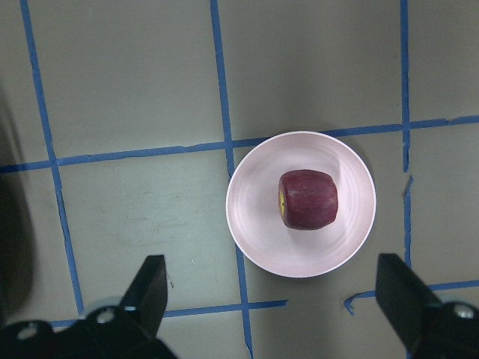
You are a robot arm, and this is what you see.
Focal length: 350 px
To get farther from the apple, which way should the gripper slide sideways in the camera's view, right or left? left
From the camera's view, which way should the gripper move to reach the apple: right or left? right
